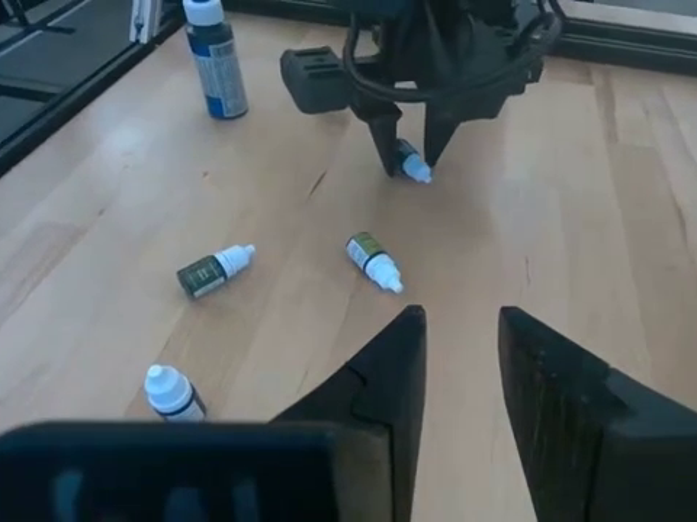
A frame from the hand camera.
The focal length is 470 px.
Where should a robot be, right or left of the white cap located at (234, 258), to pull it away from the side edge of the picture it's nearest?
A: right B: left
Answer: A
Sorting the image centre and the bottle located at (211, 41) by x ascending, which comes first, the centre or the object?
A: the centre B: the object
Answer: B
If the bottle located at (211, 41) swapped spots with whatever lies at the centre of the frame, would the bottle located at (211, 41) head right or left?
A: left B: right
Answer: B
Starting from the centre of the picture, which direction leads toward the vial located at (208, 273), left or right?
A: left B: right
Answer: A
Which side of the image centre is crowded by the vial located at (208, 273), right or left?
A: right B: left
Answer: B
